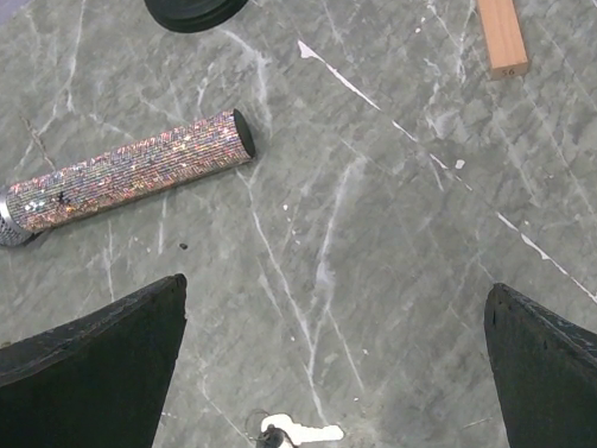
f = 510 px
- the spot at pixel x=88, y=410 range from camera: 100 mm
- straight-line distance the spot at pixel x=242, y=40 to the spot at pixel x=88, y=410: 397 mm
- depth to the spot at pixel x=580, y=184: 316 mm
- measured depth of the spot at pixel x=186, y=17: 458 mm
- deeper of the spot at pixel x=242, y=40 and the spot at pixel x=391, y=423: The spot at pixel x=242, y=40
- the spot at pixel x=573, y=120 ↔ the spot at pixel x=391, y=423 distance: 235 mm
